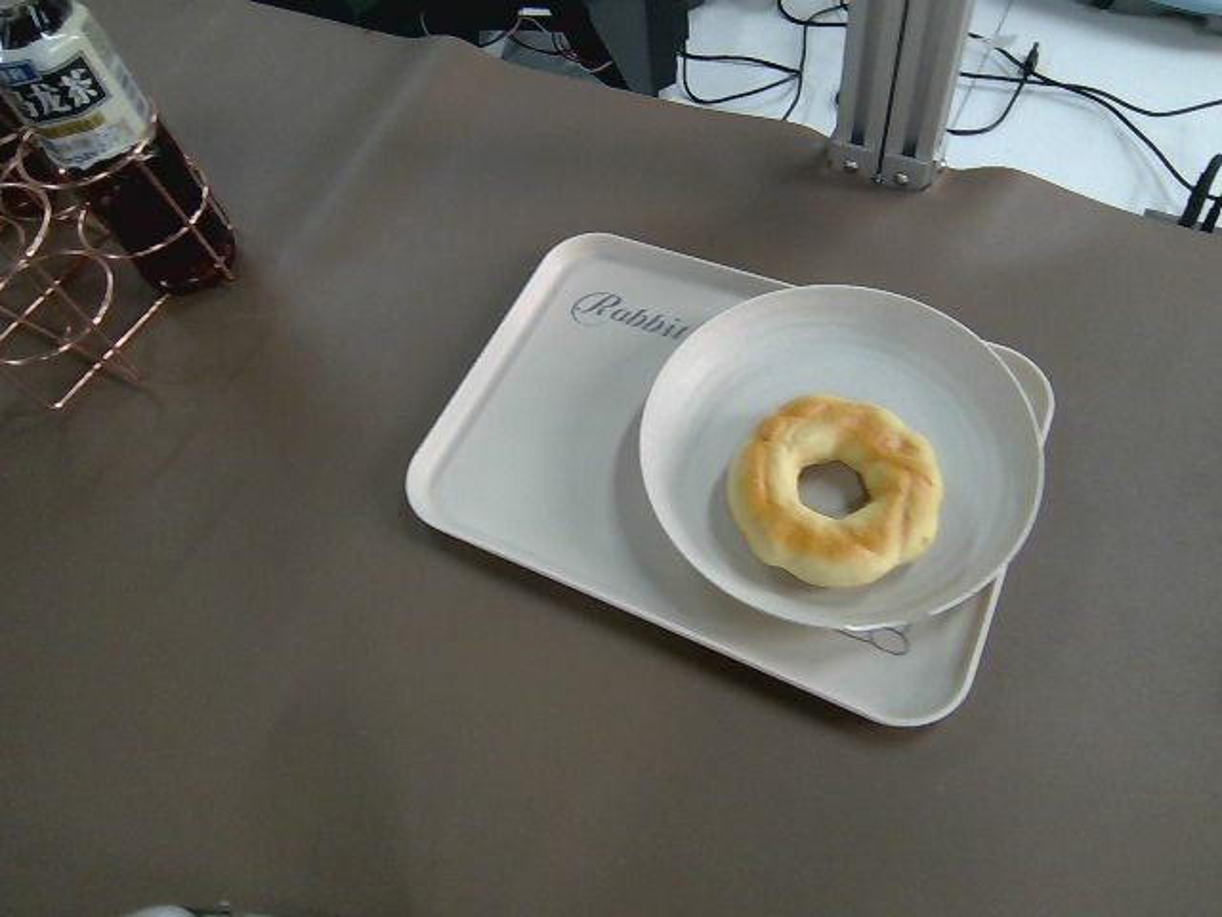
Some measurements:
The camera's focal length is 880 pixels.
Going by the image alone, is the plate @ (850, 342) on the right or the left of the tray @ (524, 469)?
right
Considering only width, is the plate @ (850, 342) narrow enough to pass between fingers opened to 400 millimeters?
yes
